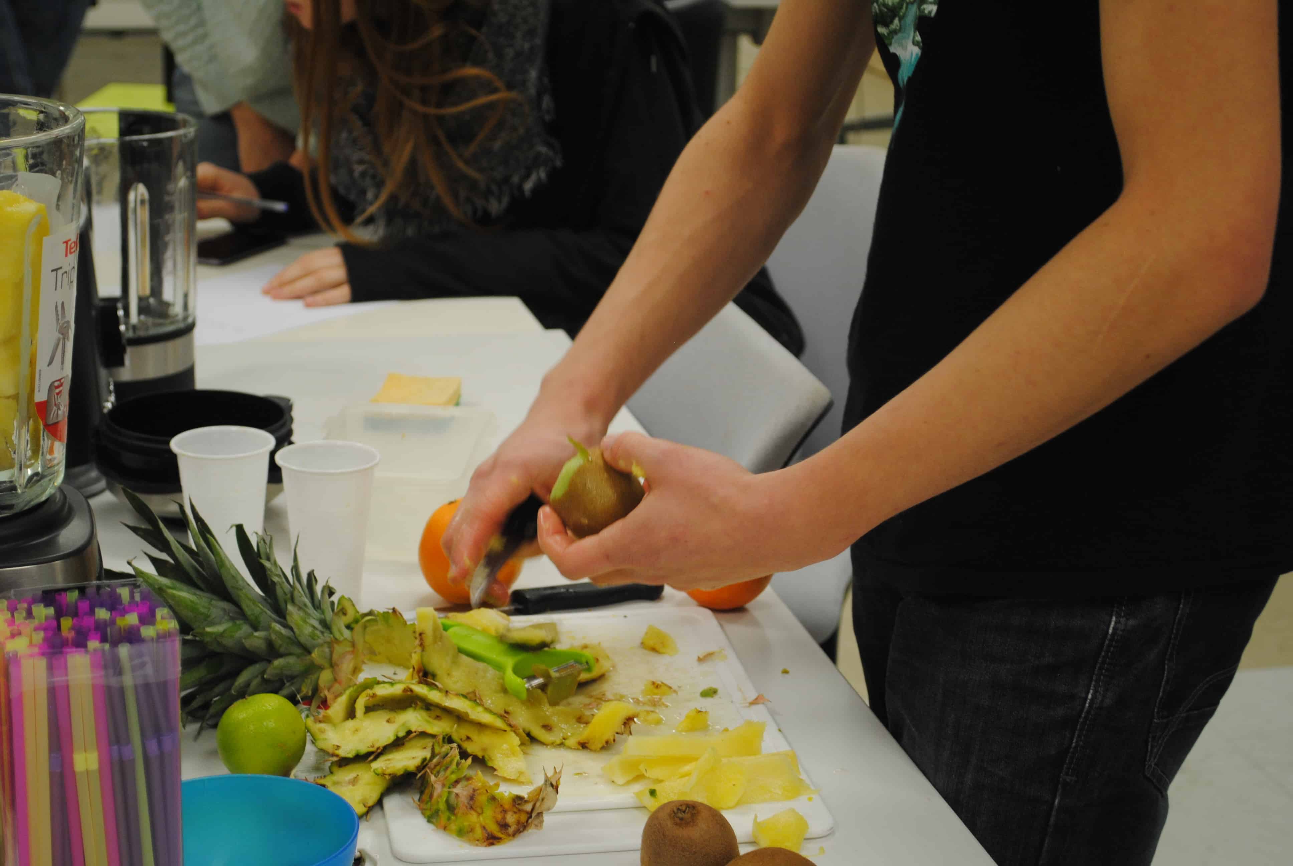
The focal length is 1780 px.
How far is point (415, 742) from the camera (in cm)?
103.2
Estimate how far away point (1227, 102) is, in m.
0.886
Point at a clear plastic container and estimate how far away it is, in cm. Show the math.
Location: (414, 465)
Edge pixels: (373, 558), (438, 407)
Size in the image = sqrt((438 - 373)**2 + (558 - 407)**2) = 164 px
Real size ~ 13.4 cm
Depth = focal length * real size / size in the image = 1780 * 13.4 / 164 = 145.4 cm
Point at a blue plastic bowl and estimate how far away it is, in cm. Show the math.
Location: (265, 822)
Edge pixels: (184, 816), (358, 830)
Size in the image = sqrt((358 - 184)**2 + (830 - 816)**2) = 175 px
Real size ~ 9.1 cm
Depth = focal length * real size / size in the image = 1780 * 9.1 / 175 = 92.6 cm
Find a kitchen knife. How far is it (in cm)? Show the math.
Location: (570, 597)
Edge pixels: (438, 610), (664, 589)
Size in the image = sqrt((664 - 438)**2 + (610 - 589)**2) = 227 px
Real size ~ 15.6 cm
Depth = focal length * real size / size in the image = 1780 * 15.6 / 227 = 122.3 cm
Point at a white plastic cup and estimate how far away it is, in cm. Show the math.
Location: (330, 508)
Edge pixels: (323, 440), (340, 594)
Size in the image = sqrt((340 - 323)**2 + (594 - 440)**2) = 155 px
Real size ~ 10.3 cm
Depth = focal length * real size / size in the image = 1780 * 10.3 / 155 = 118.3 cm
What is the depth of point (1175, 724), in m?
1.093
